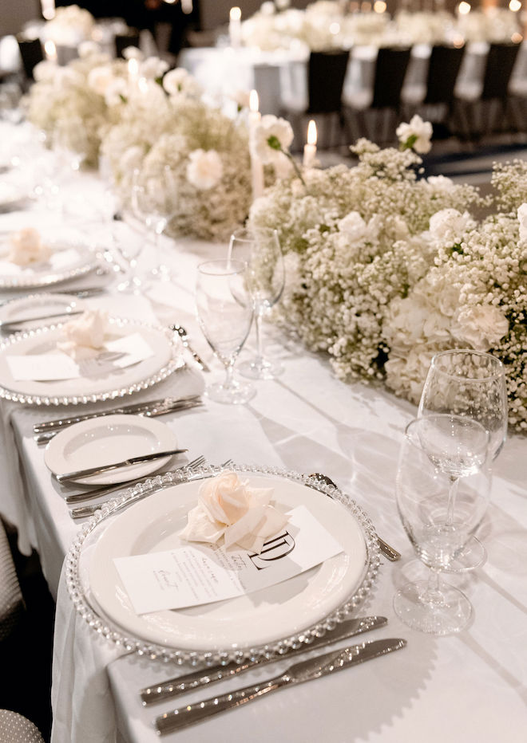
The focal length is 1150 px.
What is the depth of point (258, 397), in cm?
156.5
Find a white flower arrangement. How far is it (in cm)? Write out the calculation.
Location: (184, 155)
Opposite edges: (137, 95), (236, 226)
Size in pixels = √((236 - 137)² + (226 - 95)²) = 164 px
Actual size ≈ 33.2 cm
Depth = focal length · actual size / size in pixels = 1150 · 33.2 / 164 = 232.8 cm
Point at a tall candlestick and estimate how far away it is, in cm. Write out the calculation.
Location: (254, 156)
Opposite edges: (252, 90), (257, 198)
Size in pixels = √((257 - 252)² + (198 - 90)²) = 108 px
Actual size ≈ 19.1 cm
Depth = focal length · actual size / size in pixels = 1150 · 19.1 / 108 = 203.4 cm
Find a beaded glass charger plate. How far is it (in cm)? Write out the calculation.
Location: (227, 616)
Opposite edges: (69, 575), (378, 564)
Size in pixels = √((378 - 69)² + (575 - 564)²) = 309 px
Actual size ≈ 29.7 cm
Depth = focal length · actual size / size in pixels = 1150 · 29.7 / 309 = 110.5 cm
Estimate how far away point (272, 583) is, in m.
1.11
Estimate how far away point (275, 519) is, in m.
1.17
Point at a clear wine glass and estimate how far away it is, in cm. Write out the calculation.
Location: (440, 513)
Opposite edges: (430, 633), (446, 414)
Size in pixels = √((446 - 430)² + (633 - 414)²) = 220 px
Actual size ≈ 20.8 cm
Depth = focal length · actual size / size in pixels = 1150 · 20.8 / 220 = 108.7 cm
